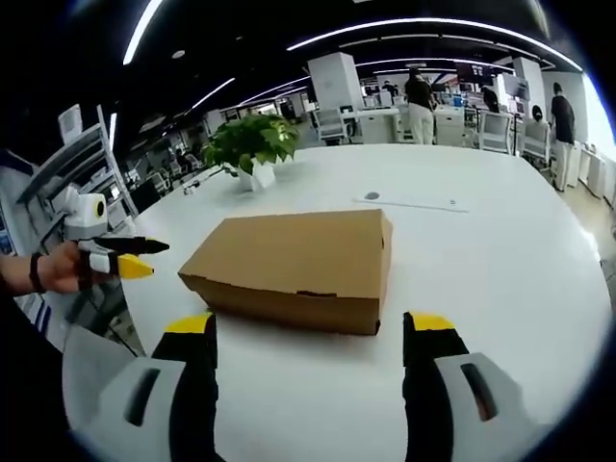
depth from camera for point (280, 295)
About 203 millimeters.
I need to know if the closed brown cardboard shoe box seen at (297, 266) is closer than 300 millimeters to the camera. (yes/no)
yes
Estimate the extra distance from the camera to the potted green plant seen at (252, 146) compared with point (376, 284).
455 millimeters.
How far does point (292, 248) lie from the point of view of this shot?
Around 255 millimeters.
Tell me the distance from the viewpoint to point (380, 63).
Roughly 4332 millimeters from the viewpoint.
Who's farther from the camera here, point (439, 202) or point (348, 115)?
Point (348, 115) is the more distant one.
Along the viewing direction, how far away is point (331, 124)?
About 3001 millimeters from the camera.
